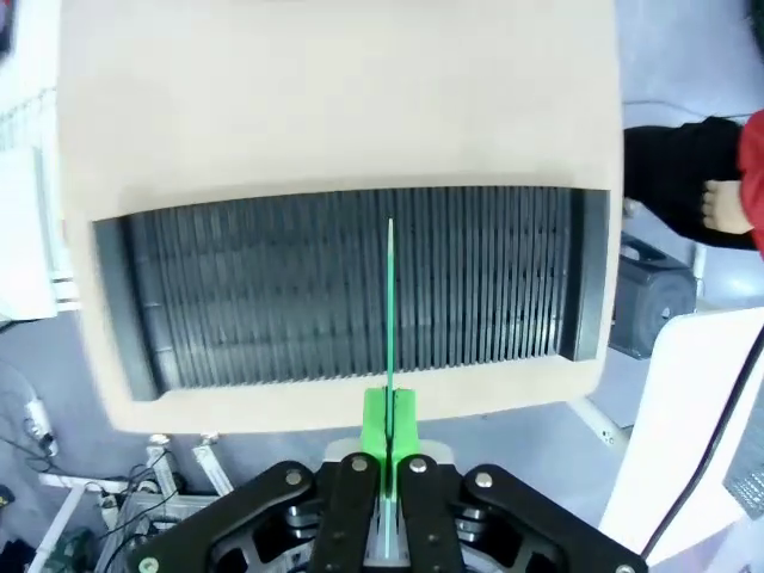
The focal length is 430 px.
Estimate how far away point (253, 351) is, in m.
0.392
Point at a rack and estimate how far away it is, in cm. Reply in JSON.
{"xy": [263, 300], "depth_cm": 37.8}
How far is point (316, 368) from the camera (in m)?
0.405
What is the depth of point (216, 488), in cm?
136.7
